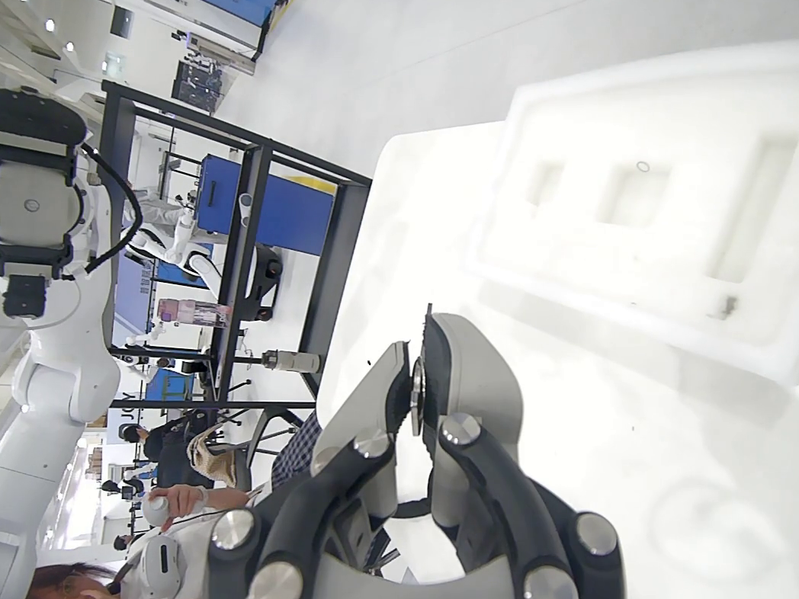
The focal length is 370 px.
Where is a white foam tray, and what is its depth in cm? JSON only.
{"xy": [694, 200], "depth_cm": 24.5}
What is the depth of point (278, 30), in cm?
472.4
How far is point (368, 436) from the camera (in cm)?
8.8
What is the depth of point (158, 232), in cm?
281.6
